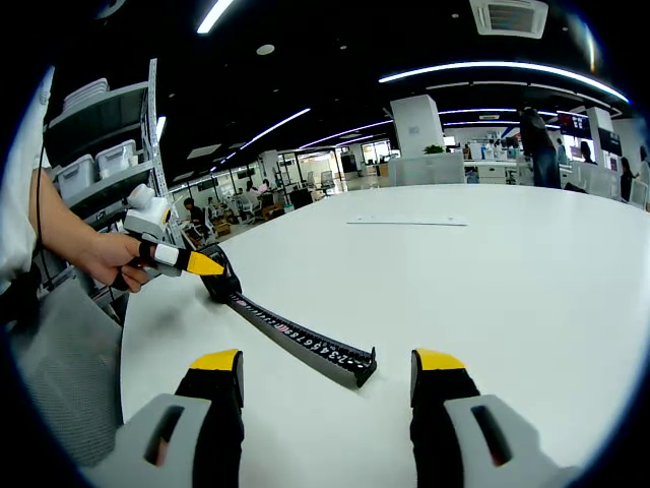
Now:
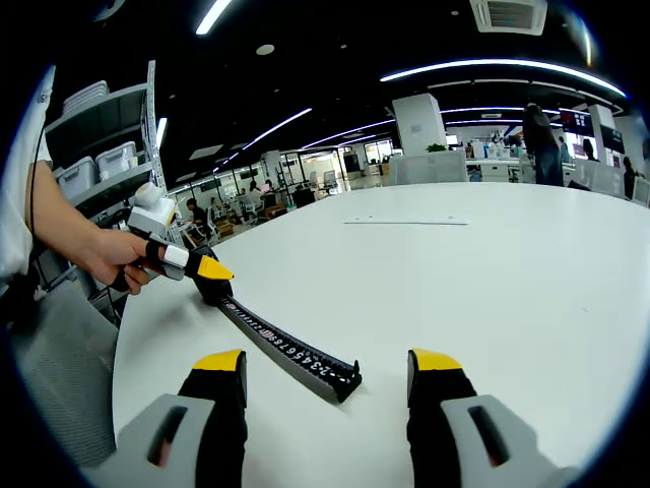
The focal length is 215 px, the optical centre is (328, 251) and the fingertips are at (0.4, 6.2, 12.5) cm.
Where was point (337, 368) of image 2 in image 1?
[354, 356]
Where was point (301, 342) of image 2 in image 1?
[317, 334]
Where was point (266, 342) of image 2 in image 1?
[282, 335]
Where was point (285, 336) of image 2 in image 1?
[301, 329]
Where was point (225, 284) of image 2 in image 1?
[234, 281]
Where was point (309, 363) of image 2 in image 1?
[327, 353]
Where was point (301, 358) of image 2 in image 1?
[318, 348]
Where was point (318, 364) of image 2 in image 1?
[336, 353]
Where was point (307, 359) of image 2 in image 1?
[324, 349]
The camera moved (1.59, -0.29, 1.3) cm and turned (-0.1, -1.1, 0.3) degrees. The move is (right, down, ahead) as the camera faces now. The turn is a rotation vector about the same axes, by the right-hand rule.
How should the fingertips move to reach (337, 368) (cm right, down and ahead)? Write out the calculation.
In image 1: (354, 356)
Lens distortion: large, but it mostly cancels out here
Corrected for the turn = (354, 356) rotated by (0.1, 1.1, -0.3) degrees = (359, 356)
Shift in x = 359 - 337 = 22 px
Pixels from centre = 359 - 328 = 31 px
Depth = (focal length × move right - pixels from centre × move ahead) / shift = (215 × 1.59 - 31 × 1.3) / 22 = (341.85 - 40.3) / 22 = 301.55 / 22 = 13.7 cm
Right of the camera ≈ 0.6 cm
Down from the camera ≈ 8.3 cm
Offset = (right, down, depth) - fingertips = (0.6, 8.3, 13.7) - (0.4, 6.2, 12.5) = (0.2, 2.1, 1.2) cm
Is that point where the fingertips would close? no
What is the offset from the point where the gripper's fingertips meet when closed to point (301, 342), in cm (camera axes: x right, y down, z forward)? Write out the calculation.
In image 1: (317, 334)
Lens distortion: small
Corrected for the turn = (317, 334) rotated by (0.1, 1.1, -0.3) degrees = (322, 334)
Shift in x = 322 - 301 = 21 px
Pixels from centre = 322 - 328 = -6 px
Depth = (focal length × move right - pixels from centre × move ahead) / shift = (215 × 1.59 - (-6) × 1.3) / 21 = (341.85 - (-7.8)) / 21 = 349.65 / 21 = 16.6 cm
Right of the camera ≈ -2.3 cm
Down from the camera ≈ 7.6 cm
Offset = (right, down, depth) - fingertips = (-2.3, 7.6, 16.6) - (0.4, 6.2, 12.5) = (-2.7, 1.4, 4.1) cm
Is that point where the fingertips would close? no
